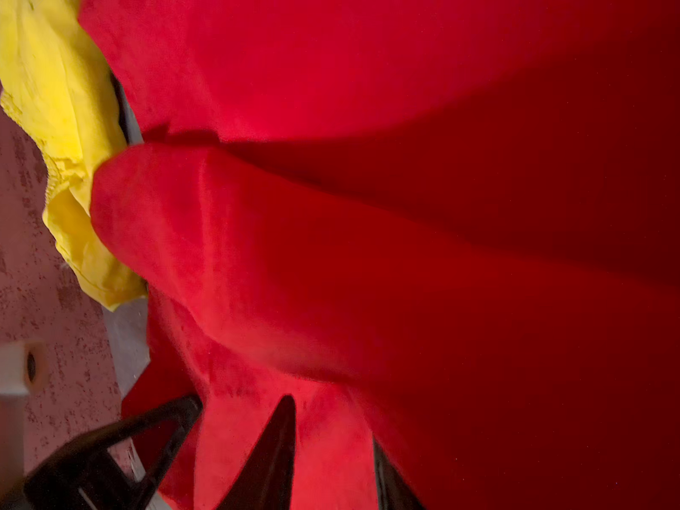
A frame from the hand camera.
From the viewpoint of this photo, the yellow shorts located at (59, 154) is 305 millimeters away.
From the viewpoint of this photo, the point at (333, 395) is 117 millimeters away.
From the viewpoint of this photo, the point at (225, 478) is 184 millimeters away.
